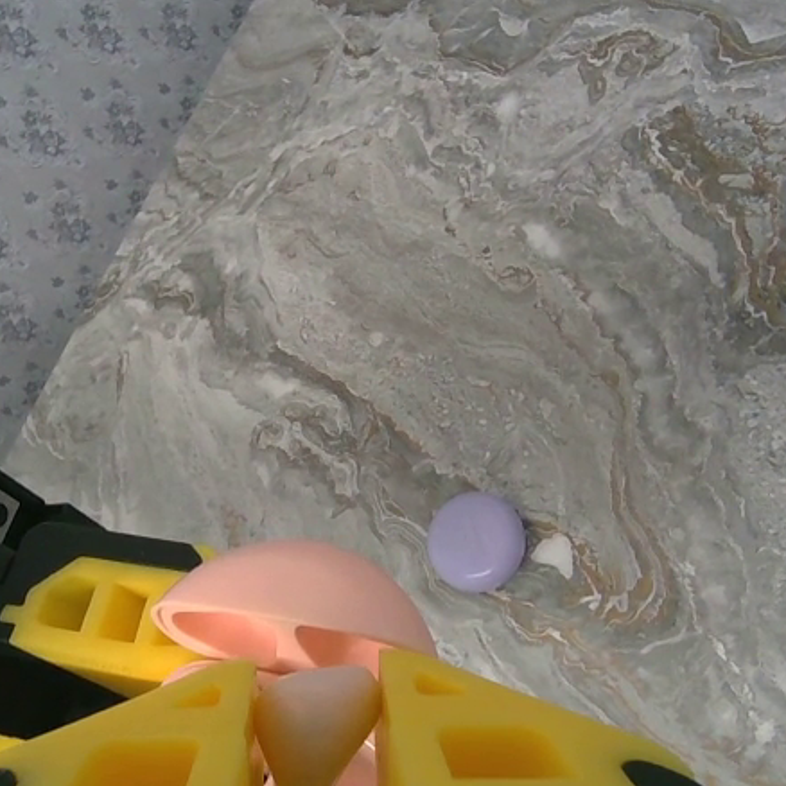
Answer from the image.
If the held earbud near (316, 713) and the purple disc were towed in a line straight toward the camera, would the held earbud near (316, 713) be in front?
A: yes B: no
A
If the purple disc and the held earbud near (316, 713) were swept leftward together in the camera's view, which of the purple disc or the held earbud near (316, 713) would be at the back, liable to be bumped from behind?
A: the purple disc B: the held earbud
A
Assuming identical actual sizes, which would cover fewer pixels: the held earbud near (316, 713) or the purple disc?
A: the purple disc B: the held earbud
A
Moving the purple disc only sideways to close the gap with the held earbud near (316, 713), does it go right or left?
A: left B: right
A
